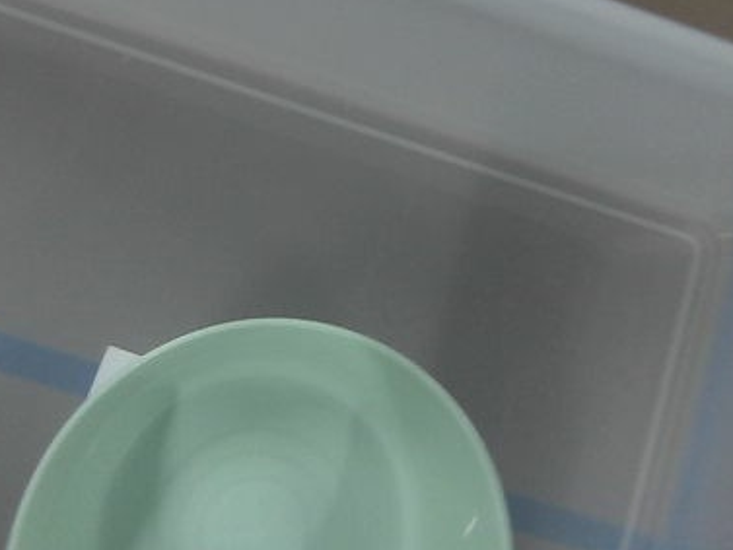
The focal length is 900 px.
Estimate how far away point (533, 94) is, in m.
0.233
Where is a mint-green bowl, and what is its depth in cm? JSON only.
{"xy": [275, 484], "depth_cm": 25.9}
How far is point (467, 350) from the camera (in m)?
0.273
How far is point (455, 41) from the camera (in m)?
0.215
